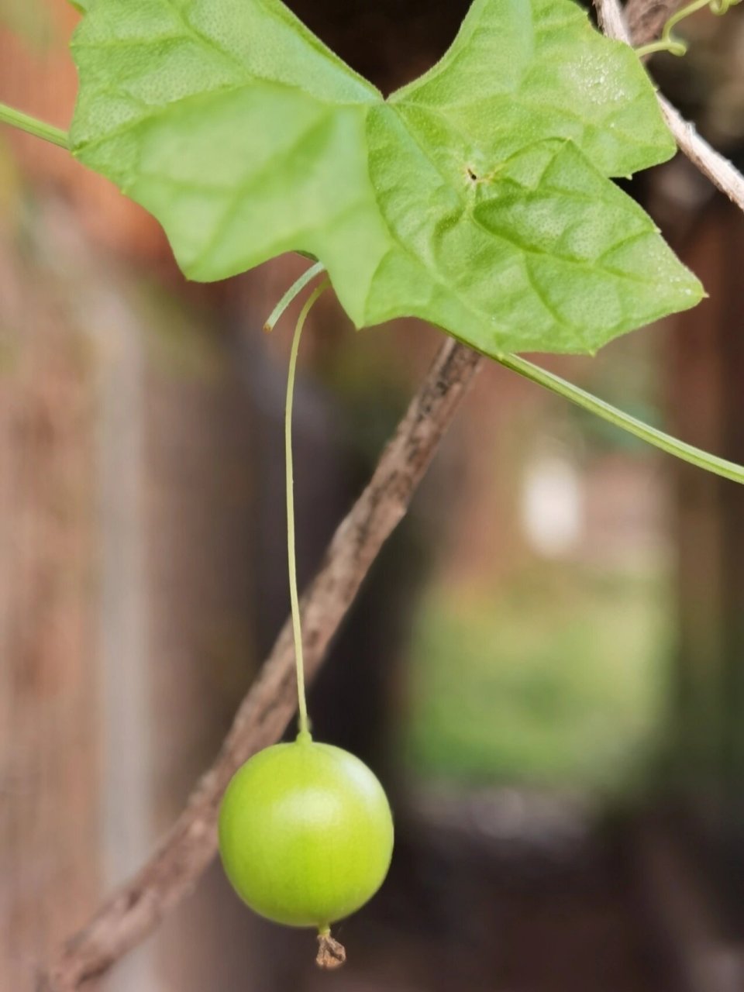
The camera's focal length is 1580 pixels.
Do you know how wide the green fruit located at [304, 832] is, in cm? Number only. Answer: 1.2
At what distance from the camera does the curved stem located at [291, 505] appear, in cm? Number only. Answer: 11.2
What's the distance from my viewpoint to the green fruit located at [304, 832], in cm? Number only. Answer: 10.6
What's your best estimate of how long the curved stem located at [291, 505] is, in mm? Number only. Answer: 32
